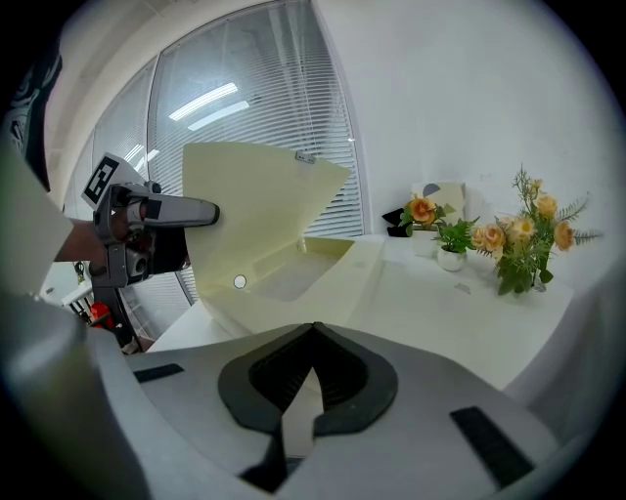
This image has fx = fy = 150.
farther from viewpoint the point at (347, 149) vs the point at (421, 187) - The point at (347, 149)
farther from viewpoint the point at (266, 116) vs the point at (375, 295) - The point at (266, 116)
farther from viewpoint the point at (352, 151) vs the point at (368, 283) - The point at (352, 151)
